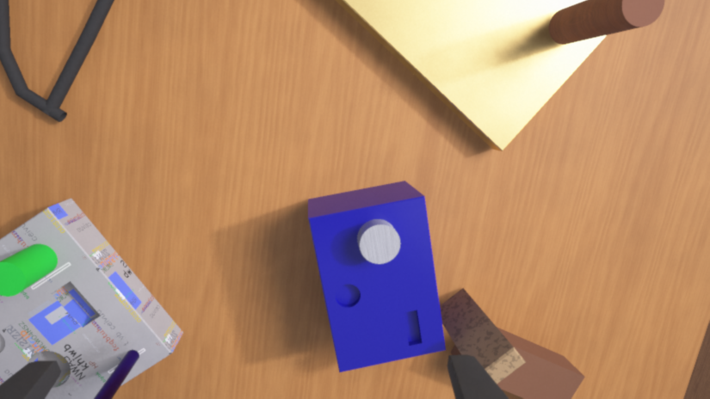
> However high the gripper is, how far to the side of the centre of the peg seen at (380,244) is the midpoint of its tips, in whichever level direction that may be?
Approx. 46 mm.
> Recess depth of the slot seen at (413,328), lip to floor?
Approx. 3 mm.
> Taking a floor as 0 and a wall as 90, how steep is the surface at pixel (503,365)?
Approx. 1°.
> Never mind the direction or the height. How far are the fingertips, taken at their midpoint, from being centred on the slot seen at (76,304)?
Approx. 100 mm.
